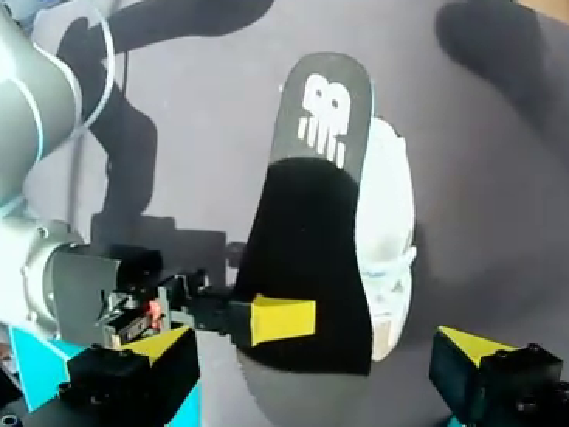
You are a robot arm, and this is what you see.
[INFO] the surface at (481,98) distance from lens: 36.0 cm
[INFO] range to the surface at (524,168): 35.1 cm
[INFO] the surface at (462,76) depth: 36.5 cm
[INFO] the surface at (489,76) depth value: 35.5 cm
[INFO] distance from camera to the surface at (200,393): 48.6 cm
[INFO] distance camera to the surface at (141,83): 48.0 cm
